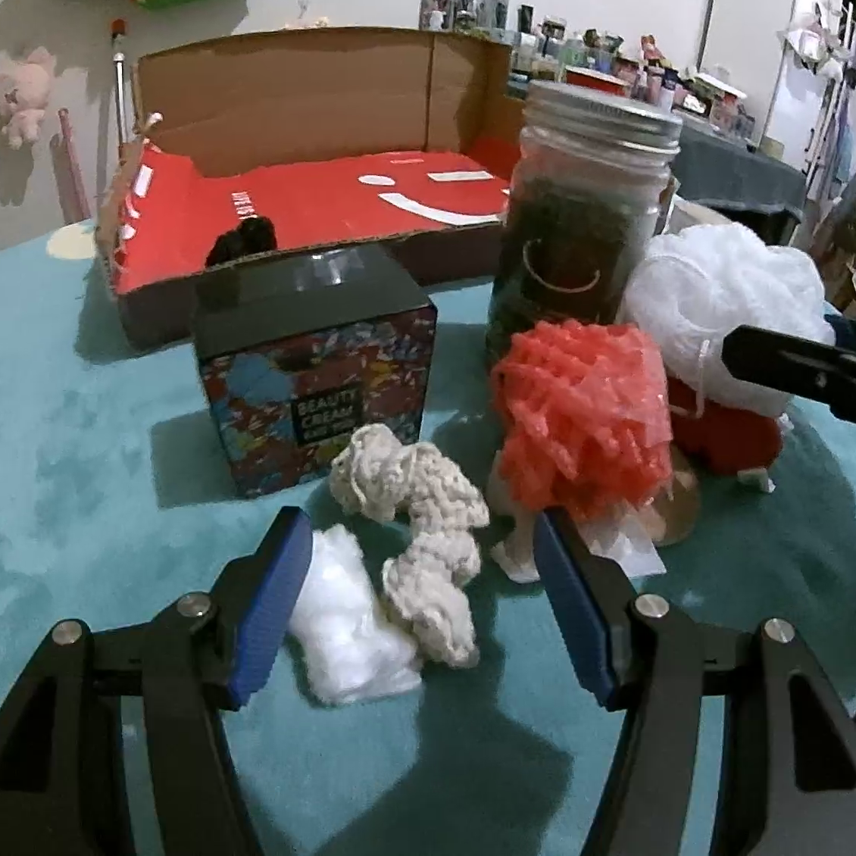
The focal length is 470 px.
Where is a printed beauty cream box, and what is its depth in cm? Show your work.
Pixel: (313, 387)
Endpoints: (204, 394), (436, 316)
Apparent size = √((436 − 204)² + (394 − 316)²) = 245 px
Actual size ≈ 6.7 cm
Distance = focal length × actual size / apparent size = 470 × 6.7 / 245 = 12.9 cm
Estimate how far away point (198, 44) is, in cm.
27.6
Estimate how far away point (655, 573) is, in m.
0.129
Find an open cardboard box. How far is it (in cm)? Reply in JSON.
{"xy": [299, 92], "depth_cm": 34.9}
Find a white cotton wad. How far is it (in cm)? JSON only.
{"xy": [344, 629], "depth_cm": 10.3}
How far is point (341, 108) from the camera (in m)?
0.377
